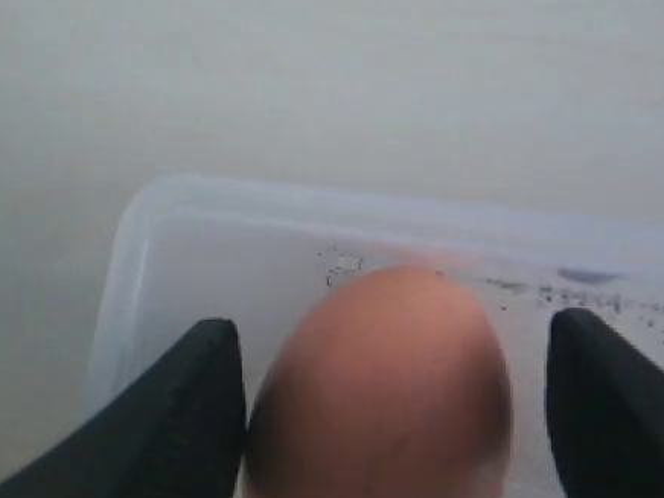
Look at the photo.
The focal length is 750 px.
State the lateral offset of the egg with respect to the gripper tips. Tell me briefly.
0.1 inches to the left, approximately.
